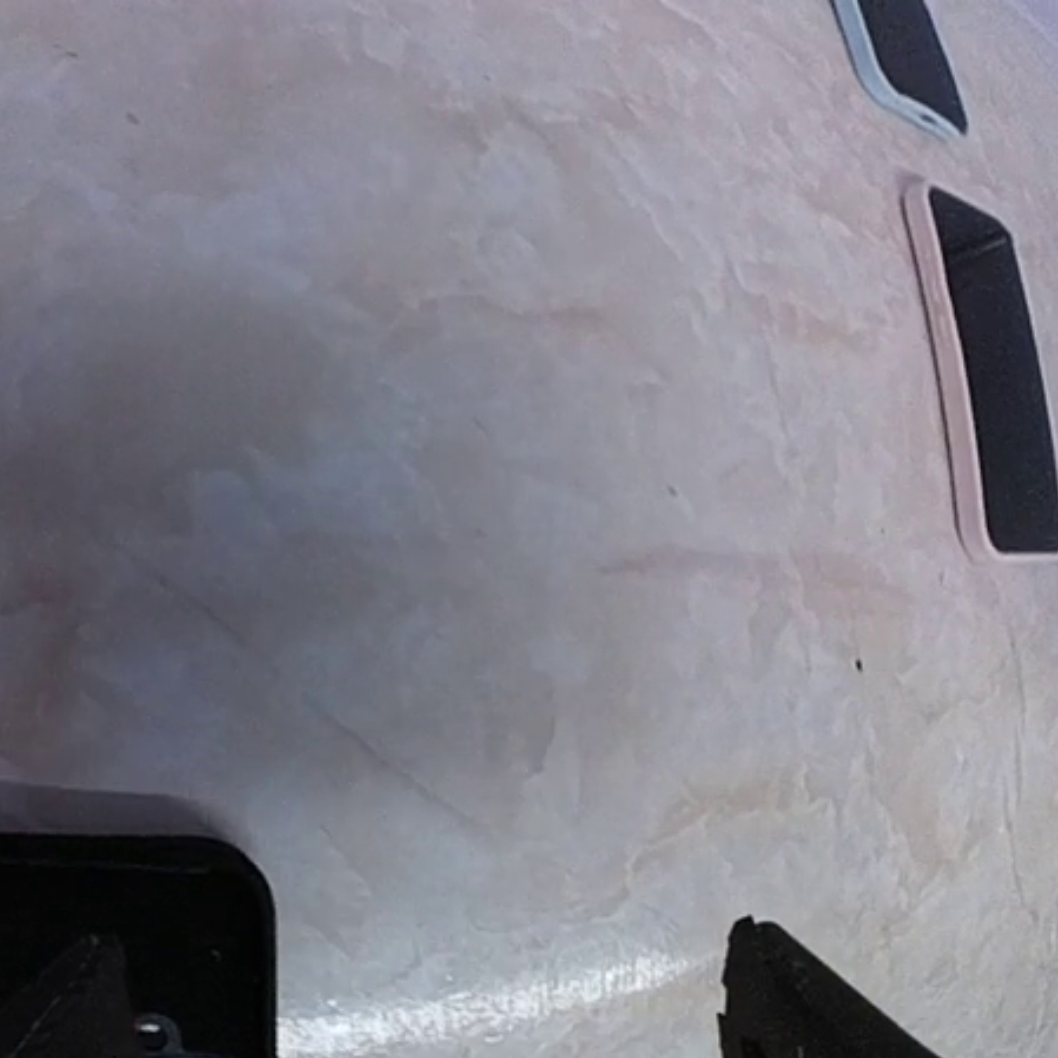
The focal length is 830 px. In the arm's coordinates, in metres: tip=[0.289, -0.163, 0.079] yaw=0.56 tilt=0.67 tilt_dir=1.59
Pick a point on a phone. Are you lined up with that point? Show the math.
Phone: at (1004, 453)
Going straight down, the gripper lands at: (290, 856)
Gap right in the image ~ 0.260 m
Gap up in the image ~ 0.105 m
Image right, in the arm's axes = (cos(yaw), sin(yaw)) = (cos(0.56), sin(0.56)) = (0.847, 0.531)
Image up, in the arm's axes = (-sin(yaw), cos(yaw)) = (-0.531, 0.847)
Move = gap right * image right + gap up * image up = 0.260 * (0.847, 0.531) + 0.105 * (-0.531, 0.847) = (0.164, 0.227) m
Goal = tip + move = (0.289, -0.163) + (0.164, 0.227) = (0.453, 0.064) m
Distance to move = sqrt(0.164**2 + 0.227**2) = 0.280 m
Lined up (within 0.02 m)? 0.280 >= 0.02, so no
